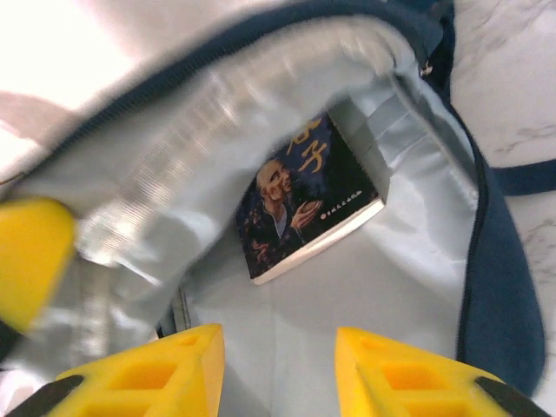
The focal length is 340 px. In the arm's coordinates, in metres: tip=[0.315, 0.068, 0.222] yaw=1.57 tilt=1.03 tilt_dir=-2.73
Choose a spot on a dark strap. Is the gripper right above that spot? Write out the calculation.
Dark strap: pixel (533, 178)
Spot straight below the gripper: (439, 370)
Error right in the picture ≈ 0.093 m
Error up in the picture ≈ 0.126 m
Picture right, in the arm's axes = (cos(yaw), sin(yaw)) = (cos(1.57), sin(1.57)) = (0.001, 1.000)
Picture up, in the arm's axes = (-sin(yaw), cos(yaw)) = (-1.000, 0.001)
Move = error right · picture right + error up · picture up = 0.093 · (0.001, 1.000) + 0.126 · (-1.000, 0.001) = (-0.126, 0.093) m
New position = tip + move = (0.315, 0.068) + (-0.126, 0.093) = (0.189, 0.161) m
Distance to move = √((-0.126)² + 0.093²) = 0.157 m
Lined up (within 0.02 m)? 0.157 ≥ 0.02, so no
